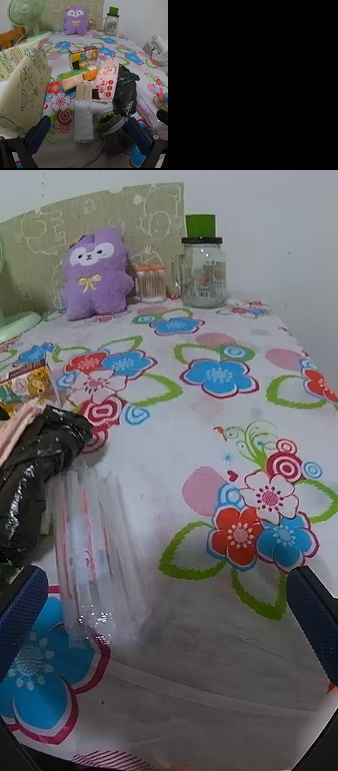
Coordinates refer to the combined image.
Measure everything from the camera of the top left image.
The physical width of the pink wet-wipe pack @ (106,81) comes out to 3.9 cm.
Between the white folded packet @ (83,120) and the pink wet-wipe pack @ (106,81), the one that comes first in depth is the white folded packet.
In the comparison between the purple plush @ (75,20) and the yellow cartoon tissue pack @ (83,58), the closer to the camera is the yellow cartoon tissue pack.
Looking through the camera, the orange-green tissue pack @ (77,78) is about 15.8 cm away.
